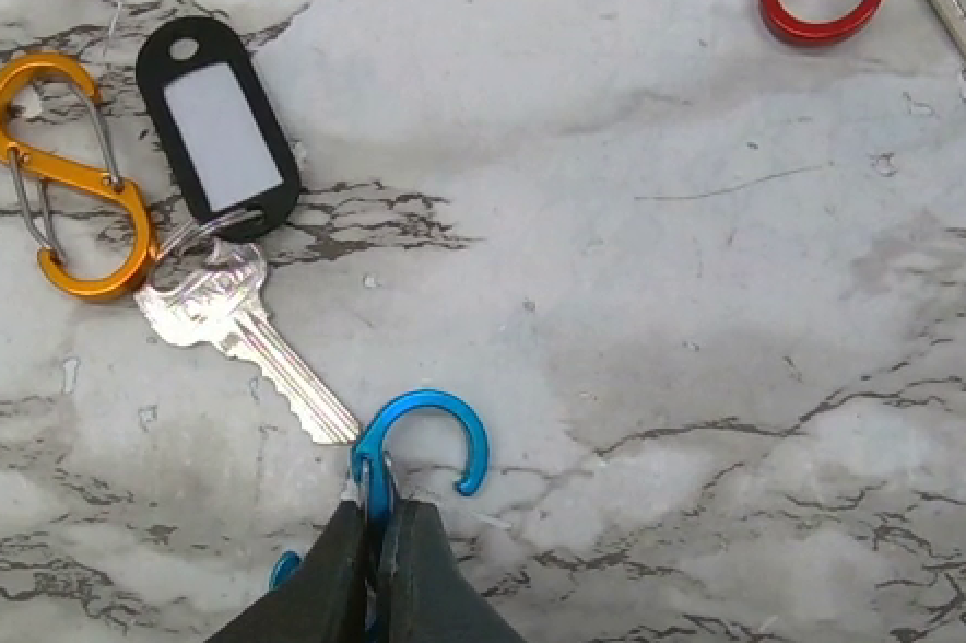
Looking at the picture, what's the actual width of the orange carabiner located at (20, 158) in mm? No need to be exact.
About 21 millimeters, judging by the image.
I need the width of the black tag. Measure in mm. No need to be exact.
About 22 millimeters.
